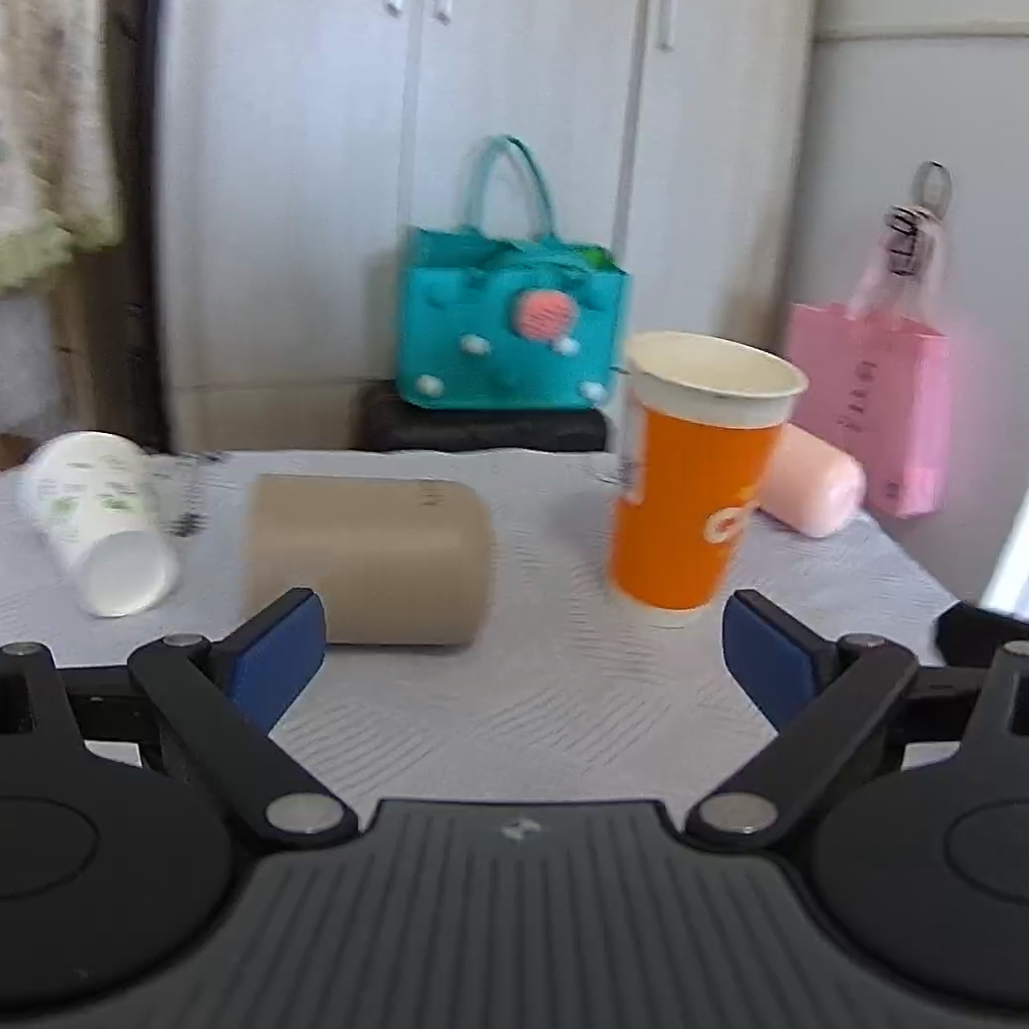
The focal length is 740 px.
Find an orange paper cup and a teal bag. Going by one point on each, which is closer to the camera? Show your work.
Orange paper cup: at (707, 412), depth ≈ 30.6 cm
Teal bag: at (498, 323), depth ≈ 93.1 cm
Comparison: 30.6 < 93.1
Answer: orange paper cup
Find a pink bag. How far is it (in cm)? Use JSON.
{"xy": [878, 399], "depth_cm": 97.9}
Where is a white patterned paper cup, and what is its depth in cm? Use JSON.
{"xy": [87, 492], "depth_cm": 30.9}
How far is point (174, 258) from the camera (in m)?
0.940
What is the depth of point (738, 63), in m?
1.106
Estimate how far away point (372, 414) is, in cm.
99.1
